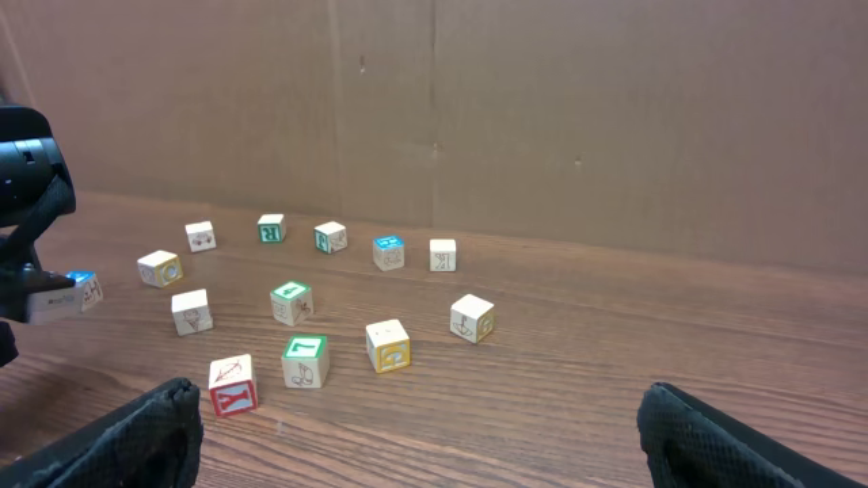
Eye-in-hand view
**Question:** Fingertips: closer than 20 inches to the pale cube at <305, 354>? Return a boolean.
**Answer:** true

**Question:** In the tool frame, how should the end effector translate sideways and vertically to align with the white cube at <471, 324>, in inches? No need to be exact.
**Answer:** 1 inch right, 6 inches down

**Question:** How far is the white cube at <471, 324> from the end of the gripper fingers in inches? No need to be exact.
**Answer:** around 12 inches

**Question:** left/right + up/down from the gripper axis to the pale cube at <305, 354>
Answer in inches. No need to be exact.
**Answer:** 4 inches left, 6 inches down

